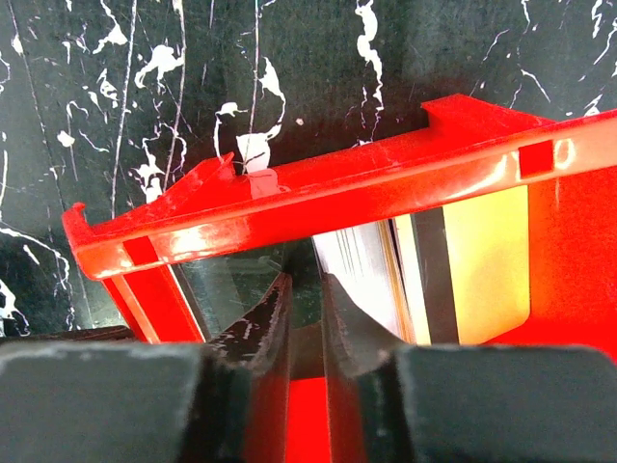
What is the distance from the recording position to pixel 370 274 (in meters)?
0.167

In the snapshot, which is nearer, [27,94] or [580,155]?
[580,155]

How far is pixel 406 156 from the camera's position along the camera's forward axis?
0.116 m

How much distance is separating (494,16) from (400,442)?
0.148 m

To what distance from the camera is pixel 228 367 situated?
0.133 ft

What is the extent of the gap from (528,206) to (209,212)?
0.417ft

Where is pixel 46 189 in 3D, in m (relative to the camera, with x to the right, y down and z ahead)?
(-0.119, -0.021, 0.167)

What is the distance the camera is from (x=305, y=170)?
0.452ft

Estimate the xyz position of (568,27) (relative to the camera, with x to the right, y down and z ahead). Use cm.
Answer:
(9.1, -7.4, 13.3)

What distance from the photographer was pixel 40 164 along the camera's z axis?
0.162 meters

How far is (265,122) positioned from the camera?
0.151 metres

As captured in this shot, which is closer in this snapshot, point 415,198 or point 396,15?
point 415,198

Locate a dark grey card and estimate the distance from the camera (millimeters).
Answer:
(227,289), 184 millimeters

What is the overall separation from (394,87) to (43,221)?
6.59 inches

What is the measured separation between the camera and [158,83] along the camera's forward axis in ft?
0.480

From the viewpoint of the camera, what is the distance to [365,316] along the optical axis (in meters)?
0.099

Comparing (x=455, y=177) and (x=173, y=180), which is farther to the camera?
(x=173, y=180)

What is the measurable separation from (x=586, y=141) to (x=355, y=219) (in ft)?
0.166
